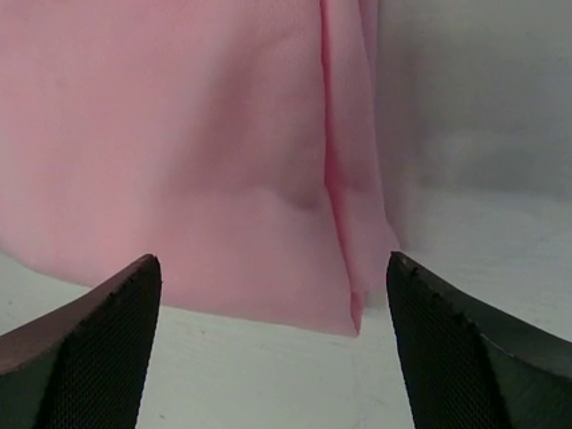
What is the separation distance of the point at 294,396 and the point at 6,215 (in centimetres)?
15.8

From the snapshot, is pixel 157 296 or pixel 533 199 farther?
pixel 533 199

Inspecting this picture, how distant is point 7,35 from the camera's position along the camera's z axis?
17.7 cm

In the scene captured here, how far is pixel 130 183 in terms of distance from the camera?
7.31 inches

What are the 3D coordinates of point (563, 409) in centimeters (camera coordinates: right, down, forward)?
(3.0, 2.1, 5.8)

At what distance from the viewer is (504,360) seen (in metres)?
0.08

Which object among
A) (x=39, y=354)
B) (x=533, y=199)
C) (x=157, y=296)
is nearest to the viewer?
(x=39, y=354)

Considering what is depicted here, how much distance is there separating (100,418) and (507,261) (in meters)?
0.13

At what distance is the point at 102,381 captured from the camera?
96mm

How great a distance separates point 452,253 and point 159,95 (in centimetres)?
11.0

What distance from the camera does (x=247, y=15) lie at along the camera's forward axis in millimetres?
137

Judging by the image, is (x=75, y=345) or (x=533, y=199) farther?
(x=533, y=199)

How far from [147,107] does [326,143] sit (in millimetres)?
59

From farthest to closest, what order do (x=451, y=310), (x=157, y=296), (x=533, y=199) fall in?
(x=533, y=199) > (x=157, y=296) > (x=451, y=310)

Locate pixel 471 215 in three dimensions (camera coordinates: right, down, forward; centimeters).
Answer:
(6.0, 0.0, 17.0)

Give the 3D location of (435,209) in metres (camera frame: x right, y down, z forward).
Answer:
(0.049, -0.002, 0.174)

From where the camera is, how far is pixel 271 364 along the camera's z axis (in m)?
0.26

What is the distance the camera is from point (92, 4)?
0.16 meters

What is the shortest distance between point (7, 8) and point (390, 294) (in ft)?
0.51

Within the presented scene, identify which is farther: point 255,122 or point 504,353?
point 255,122

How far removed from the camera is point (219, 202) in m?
0.17

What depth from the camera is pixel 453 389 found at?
94mm

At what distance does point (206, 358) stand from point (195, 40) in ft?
0.59
